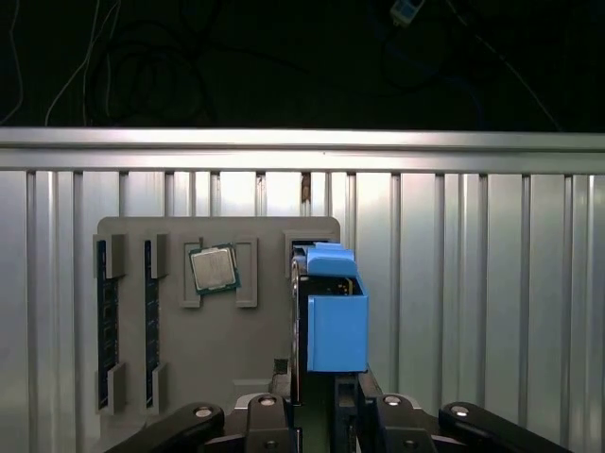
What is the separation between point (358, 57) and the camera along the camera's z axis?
1.13m

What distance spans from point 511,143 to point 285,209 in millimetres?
211

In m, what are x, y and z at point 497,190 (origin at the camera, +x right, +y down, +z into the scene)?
(0.176, -0.038, 0.336)

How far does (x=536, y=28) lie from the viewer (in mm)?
1159

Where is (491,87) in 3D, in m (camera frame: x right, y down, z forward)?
(0.589, -0.452, 1.157)

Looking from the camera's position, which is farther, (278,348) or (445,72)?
(445,72)

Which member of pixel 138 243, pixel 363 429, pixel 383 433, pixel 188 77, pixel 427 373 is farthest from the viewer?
pixel 188 77

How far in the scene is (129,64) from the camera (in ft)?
3.66

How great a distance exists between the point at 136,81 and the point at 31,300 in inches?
38.66

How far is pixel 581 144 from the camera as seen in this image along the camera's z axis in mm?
334

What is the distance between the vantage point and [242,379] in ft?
1.06

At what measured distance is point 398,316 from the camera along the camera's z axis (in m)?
0.34

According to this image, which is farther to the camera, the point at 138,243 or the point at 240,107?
the point at 240,107

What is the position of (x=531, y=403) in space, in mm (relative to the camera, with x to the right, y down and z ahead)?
(210, 158, 339)

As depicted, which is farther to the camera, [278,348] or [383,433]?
[278,348]

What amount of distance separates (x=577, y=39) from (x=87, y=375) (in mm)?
1536

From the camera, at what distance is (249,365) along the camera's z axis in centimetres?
32.3

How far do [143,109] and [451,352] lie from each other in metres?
1.10

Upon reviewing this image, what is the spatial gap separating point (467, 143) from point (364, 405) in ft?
0.93

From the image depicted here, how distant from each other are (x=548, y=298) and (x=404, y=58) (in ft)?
3.29

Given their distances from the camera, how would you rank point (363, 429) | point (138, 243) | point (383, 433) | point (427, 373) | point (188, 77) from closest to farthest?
point (383, 433)
point (363, 429)
point (138, 243)
point (427, 373)
point (188, 77)

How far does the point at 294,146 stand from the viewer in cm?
32.9

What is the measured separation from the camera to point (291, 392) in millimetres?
125
